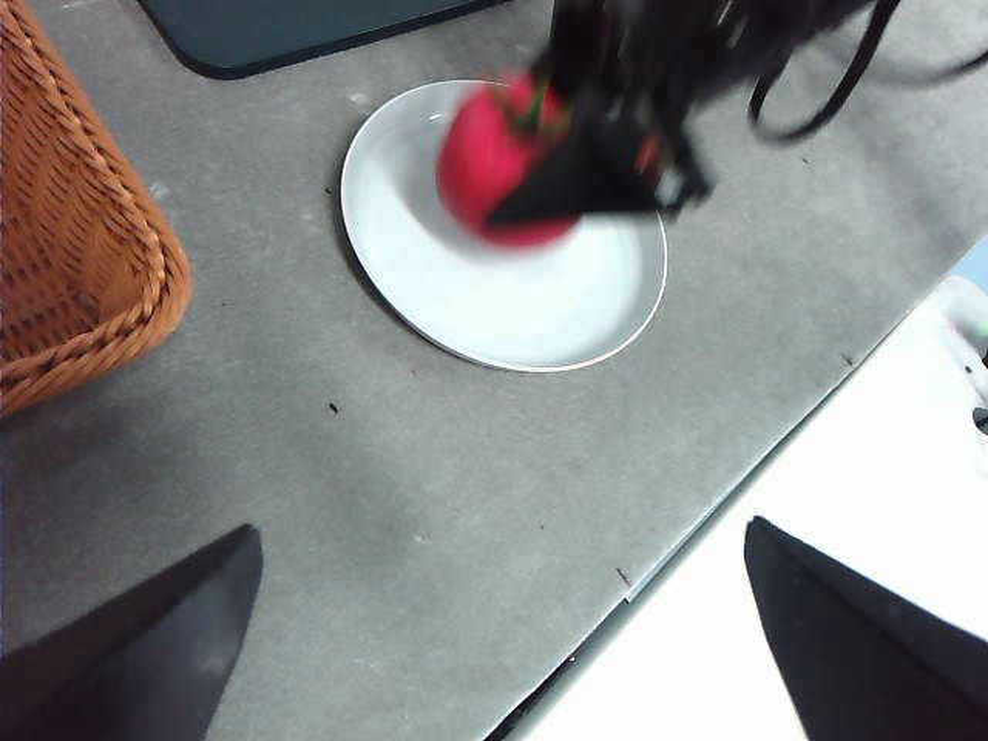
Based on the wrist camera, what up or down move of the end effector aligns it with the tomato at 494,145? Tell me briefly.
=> Roughly 6 centimeters up.
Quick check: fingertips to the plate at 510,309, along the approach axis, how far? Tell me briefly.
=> 26 centimeters from the fingertips.
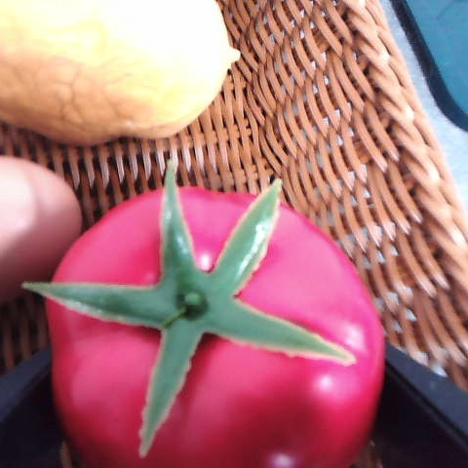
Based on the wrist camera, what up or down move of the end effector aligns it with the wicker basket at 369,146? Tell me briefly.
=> Roughly 5 centimeters up.
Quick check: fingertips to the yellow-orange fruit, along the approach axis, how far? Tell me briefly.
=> 3 centimeters from the fingertips.
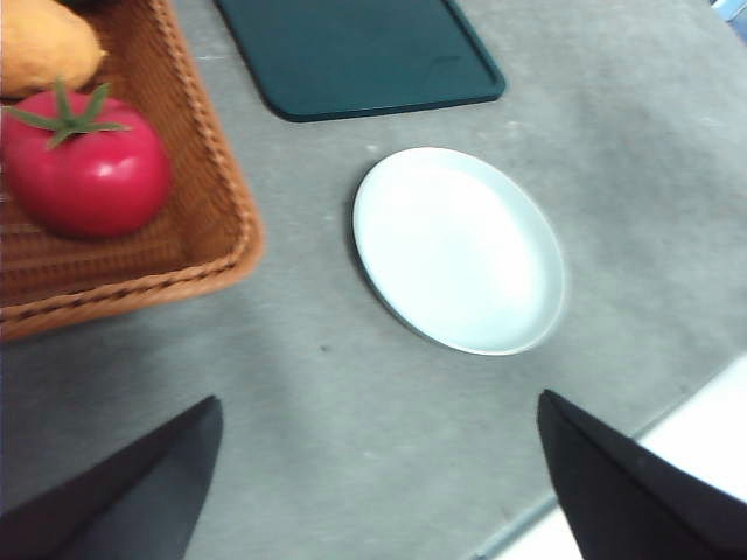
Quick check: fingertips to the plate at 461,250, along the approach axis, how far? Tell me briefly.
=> 31 centimeters from the fingertips.
